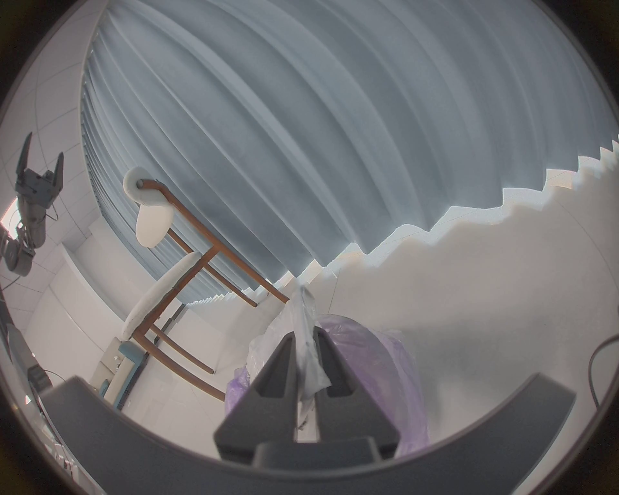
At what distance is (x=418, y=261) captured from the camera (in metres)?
0.436

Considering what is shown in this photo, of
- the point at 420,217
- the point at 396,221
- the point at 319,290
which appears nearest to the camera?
the point at 420,217

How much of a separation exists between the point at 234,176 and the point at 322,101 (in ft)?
1.331

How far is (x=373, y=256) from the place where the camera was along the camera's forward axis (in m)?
0.591

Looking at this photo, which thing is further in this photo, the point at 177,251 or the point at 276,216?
the point at 177,251

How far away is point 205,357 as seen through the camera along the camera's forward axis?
803 mm

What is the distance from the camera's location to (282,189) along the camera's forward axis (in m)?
0.548

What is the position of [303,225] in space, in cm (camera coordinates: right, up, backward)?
(-1.7, 8.0, -60.8)

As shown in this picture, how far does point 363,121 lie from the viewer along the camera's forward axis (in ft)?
1.136

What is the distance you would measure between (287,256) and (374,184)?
466mm

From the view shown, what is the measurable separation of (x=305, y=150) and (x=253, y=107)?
242mm

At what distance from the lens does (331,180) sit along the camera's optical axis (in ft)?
1.491

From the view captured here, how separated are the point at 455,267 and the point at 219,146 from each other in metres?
0.781

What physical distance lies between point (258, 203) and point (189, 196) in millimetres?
391

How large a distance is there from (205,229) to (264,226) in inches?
9.37

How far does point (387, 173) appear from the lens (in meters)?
0.428

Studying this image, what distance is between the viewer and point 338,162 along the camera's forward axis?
1.447 ft

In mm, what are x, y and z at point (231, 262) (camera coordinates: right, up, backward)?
(-447, -90, -918)

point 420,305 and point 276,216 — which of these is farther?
point 276,216

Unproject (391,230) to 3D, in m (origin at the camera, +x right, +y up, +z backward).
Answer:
(0.296, 0.061, -0.555)

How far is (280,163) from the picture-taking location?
0.512m

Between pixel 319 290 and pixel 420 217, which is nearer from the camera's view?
pixel 420 217

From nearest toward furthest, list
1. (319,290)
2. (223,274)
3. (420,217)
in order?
(420,217), (319,290), (223,274)
